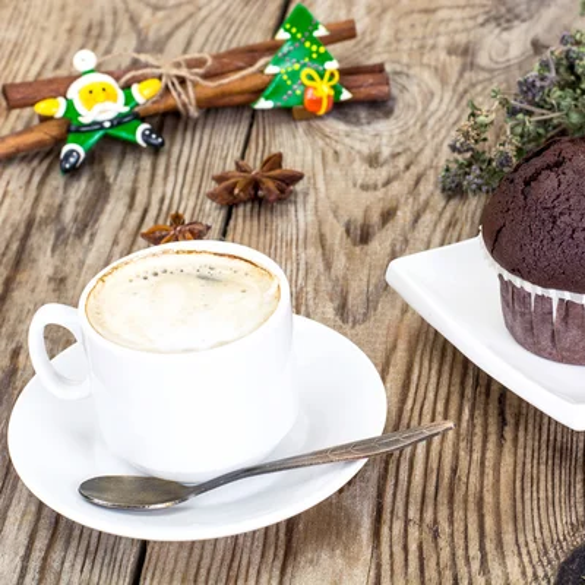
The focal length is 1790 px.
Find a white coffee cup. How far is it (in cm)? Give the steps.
Pixel: (183, 385)
Edges: (34, 367), (294, 397)
Apparent span = sqrt((294 - 34)**2 + (397 - 367)**2) = 262 px
True span ~ 8.0 cm
Distance from the camera = focal length * true span / apparent span = 1790 * 8.0 / 262 = 54.7 cm
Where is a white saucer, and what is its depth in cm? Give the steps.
Pixel: (225, 509)
Edges: (21, 477), (383, 419)
Apparent span = sqrt((383 - 21)**2 + (477 - 419)**2) = 367 px
True span ~ 11.7 cm
Distance from the camera = focal length * true span / apparent span = 1790 * 11.7 / 367 = 57.1 cm
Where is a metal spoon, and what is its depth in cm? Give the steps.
Pixel: (182, 492)
Edges: (85, 497), (451, 427)
Apparent span = sqrt((451 - 85)**2 + (497 - 427)**2) = 373 px
True span ~ 11.5 cm
Distance from the camera = focal length * true span / apparent span = 1790 * 11.5 / 373 = 55.2 cm
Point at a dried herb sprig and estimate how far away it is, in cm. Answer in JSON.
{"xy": [560, 103], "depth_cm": 75.4}
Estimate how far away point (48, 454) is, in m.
0.563
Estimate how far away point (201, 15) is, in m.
0.913
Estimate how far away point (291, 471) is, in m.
0.566
